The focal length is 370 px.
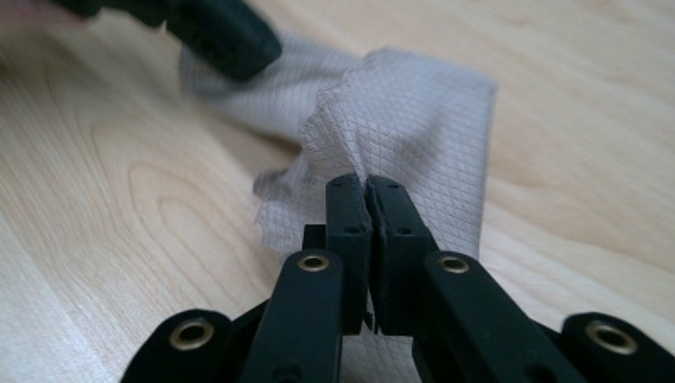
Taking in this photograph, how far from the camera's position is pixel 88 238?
134mm

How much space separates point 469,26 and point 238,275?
0.643 ft

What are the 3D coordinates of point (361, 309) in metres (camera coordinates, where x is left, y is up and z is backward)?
(-0.005, -0.025, -0.078)

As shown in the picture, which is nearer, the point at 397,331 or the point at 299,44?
the point at 397,331

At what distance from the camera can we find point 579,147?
182 millimetres

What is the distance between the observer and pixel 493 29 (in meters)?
0.222

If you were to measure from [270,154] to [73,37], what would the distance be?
12.4 centimetres

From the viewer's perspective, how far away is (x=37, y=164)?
146mm

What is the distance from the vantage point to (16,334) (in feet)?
0.381

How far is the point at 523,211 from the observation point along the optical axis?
16.0 cm

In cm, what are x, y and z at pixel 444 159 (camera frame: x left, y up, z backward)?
(-3.3, 1.0, -11.5)

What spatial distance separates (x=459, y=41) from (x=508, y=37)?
0.106 feet

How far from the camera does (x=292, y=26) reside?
0.205 m

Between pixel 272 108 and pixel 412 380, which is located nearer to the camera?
pixel 412 380

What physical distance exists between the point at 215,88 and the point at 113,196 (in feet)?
0.205

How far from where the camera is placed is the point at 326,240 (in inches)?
3.13

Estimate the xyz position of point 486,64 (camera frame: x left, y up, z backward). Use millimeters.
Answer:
(-83, 71, -205)

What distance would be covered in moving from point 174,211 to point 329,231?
0.089 meters

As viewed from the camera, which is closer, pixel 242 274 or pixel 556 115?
pixel 242 274

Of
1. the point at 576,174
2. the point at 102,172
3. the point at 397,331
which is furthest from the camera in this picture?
the point at 576,174

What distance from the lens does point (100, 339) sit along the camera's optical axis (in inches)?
4.64

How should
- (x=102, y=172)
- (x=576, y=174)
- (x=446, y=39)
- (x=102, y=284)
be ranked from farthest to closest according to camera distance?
(x=446, y=39)
(x=576, y=174)
(x=102, y=172)
(x=102, y=284)

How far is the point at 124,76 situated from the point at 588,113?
23.6cm
